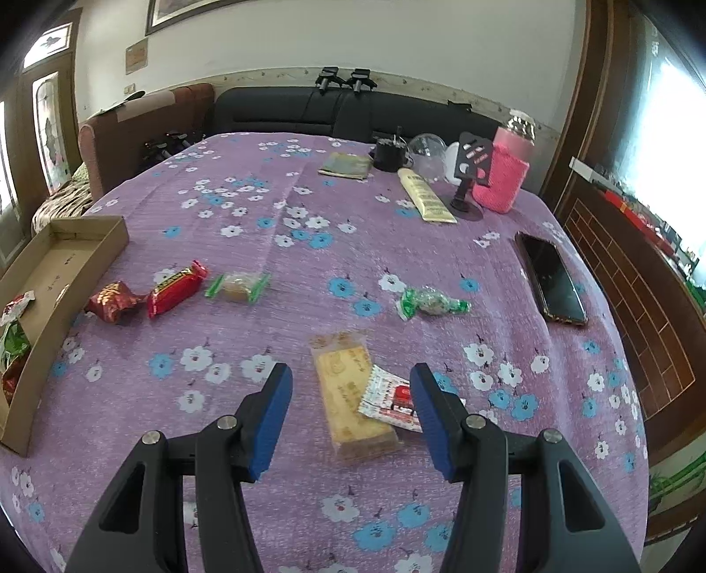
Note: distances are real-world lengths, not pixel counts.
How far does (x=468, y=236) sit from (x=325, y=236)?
0.19 m

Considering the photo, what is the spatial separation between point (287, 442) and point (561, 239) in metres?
0.49

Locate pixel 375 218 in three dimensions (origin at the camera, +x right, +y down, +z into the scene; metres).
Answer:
(0.030, -0.101, 0.331)

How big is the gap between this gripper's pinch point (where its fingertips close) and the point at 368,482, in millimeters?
73

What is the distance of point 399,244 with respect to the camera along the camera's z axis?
296mm

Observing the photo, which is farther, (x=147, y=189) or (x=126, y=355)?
(x=147, y=189)

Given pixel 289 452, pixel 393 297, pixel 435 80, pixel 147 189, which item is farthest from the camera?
pixel 435 80

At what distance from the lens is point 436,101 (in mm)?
1211

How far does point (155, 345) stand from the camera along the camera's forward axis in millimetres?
175

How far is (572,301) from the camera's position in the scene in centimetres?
25.2

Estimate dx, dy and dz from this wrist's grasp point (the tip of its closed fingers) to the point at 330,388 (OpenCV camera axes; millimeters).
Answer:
(-15, 21, 38)

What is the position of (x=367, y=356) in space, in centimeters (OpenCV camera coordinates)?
(1.1, 4.0, 18.7)

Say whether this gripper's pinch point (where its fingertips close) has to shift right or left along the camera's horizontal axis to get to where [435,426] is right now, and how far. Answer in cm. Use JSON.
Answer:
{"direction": "right", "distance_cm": 2.6}

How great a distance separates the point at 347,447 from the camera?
0.14m

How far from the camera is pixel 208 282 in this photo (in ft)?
0.74

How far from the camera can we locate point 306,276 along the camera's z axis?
24.7 cm

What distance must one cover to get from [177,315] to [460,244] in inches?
12.40

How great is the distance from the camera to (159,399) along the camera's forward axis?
5.77 inches

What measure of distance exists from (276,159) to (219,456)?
51.9 cm

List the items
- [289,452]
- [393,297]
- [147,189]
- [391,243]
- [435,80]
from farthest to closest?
[435,80], [147,189], [391,243], [393,297], [289,452]

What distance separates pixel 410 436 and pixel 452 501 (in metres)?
0.06

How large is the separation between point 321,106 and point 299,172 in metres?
1.09

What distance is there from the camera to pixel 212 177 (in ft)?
1.27

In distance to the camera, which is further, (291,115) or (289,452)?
(291,115)

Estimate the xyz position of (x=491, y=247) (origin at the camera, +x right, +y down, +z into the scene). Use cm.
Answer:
(18.1, -6.6, 31.6)

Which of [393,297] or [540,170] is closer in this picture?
[393,297]

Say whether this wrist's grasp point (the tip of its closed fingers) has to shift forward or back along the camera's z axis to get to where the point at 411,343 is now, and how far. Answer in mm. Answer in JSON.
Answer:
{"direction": "forward", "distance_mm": 77}
